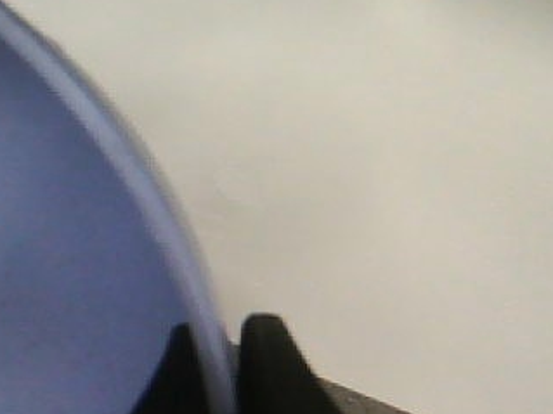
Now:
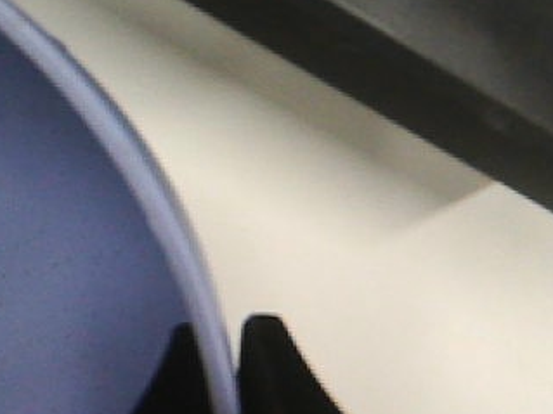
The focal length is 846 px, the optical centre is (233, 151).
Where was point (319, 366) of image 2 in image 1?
[513, 211]
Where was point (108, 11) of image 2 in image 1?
out of view
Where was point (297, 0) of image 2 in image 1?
out of view
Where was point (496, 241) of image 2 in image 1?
out of view
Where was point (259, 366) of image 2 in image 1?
on the gripper
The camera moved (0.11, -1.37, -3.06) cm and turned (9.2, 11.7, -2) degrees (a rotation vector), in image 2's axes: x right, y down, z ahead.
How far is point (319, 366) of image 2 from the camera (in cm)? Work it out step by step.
In image 1: (513, 211)
Lens distortion: small
Without the rotation = (513, 211) rotated by (-9.2, -11.7, 2) degrees = (331, 352)
Parallax in y = 352 - 366 = -14 px
Pixels from centre = 352 - 151 = 201 px
Depth = (focal length * move down - pixels from centre * move ahead) / parallax = (846 * (-1.37) - 201 * (-3.06)) / (-14) = (-1159.02 - (-615.06)) / (-14) = -543.96 / (-14) = 38.9 cm
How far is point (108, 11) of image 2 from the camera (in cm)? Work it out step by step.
In image 1: out of view, so can't triangulate
Estimated depth ~ 29.1 cm
